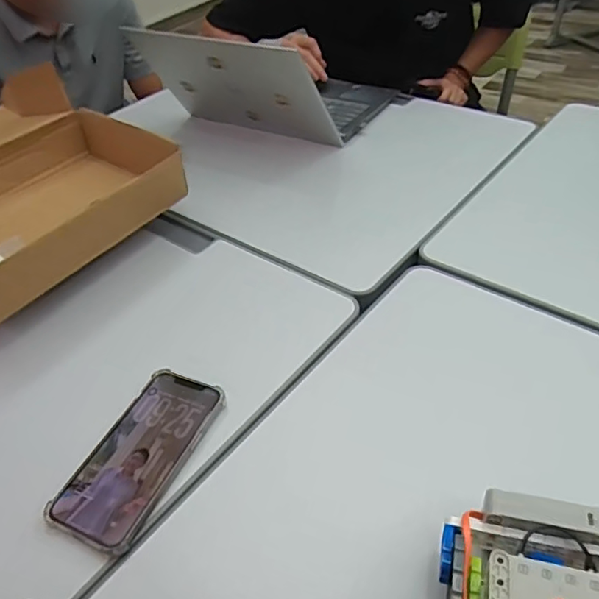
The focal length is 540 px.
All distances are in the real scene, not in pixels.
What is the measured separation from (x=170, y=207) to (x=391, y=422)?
407 mm

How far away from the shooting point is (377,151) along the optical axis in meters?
0.87

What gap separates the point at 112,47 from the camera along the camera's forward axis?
54.62 inches

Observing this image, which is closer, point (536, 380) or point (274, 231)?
point (536, 380)

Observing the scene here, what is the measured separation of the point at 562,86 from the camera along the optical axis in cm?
254.6

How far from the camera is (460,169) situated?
33.40 inches

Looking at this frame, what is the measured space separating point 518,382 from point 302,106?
502 mm

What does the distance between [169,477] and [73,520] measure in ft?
0.26

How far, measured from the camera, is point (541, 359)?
21.02 inches

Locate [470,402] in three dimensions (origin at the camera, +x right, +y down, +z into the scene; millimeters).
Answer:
(168, 101, 534)

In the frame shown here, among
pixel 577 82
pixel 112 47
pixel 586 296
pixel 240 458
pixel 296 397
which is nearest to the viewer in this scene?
pixel 240 458

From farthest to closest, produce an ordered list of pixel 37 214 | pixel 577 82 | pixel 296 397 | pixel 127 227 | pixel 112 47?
pixel 577 82 > pixel 112 47 > pixel 37 214 > pixel 127 227 > pixel 296 397

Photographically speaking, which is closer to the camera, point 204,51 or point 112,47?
point 204,51

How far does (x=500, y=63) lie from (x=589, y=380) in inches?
42.43

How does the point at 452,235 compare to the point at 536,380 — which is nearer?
the point at 536,380

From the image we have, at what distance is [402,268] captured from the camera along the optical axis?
0.63 meters

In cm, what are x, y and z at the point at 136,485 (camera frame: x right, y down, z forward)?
(-13.4, 15.3, 44.8)

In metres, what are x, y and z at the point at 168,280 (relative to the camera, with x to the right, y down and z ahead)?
(-0.157, -0.023, 0.657)

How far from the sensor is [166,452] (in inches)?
18.37

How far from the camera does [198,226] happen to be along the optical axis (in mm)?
723

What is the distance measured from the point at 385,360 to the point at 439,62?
0.88m

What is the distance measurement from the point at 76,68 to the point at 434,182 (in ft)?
3.29

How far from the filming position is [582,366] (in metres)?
0.51
